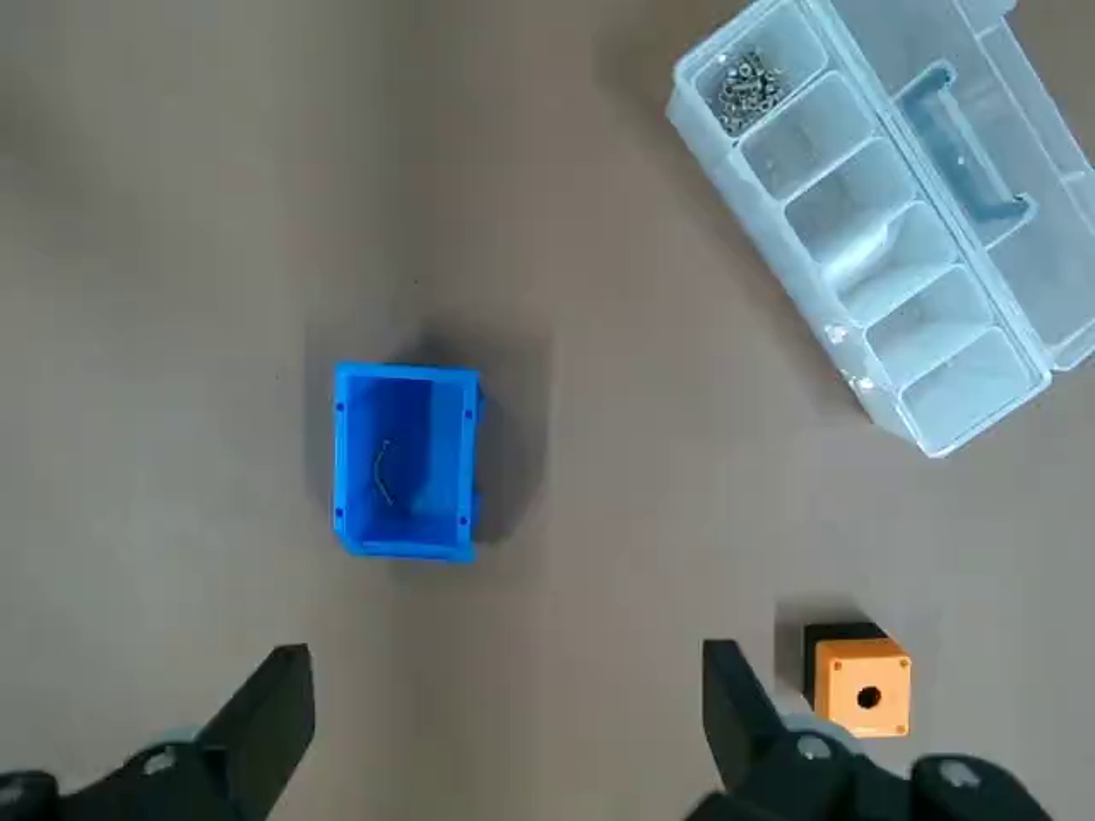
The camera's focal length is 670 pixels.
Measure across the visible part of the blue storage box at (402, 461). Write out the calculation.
Physical span: about 11.2 cm
Edge pixels: (335, 460), (473, 464)
Apparent span = sqrt((473 - 335)^2 + (464 - 460)^2) = 138 px
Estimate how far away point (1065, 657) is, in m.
0.632
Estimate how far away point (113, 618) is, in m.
0.645
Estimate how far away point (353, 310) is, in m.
0.593
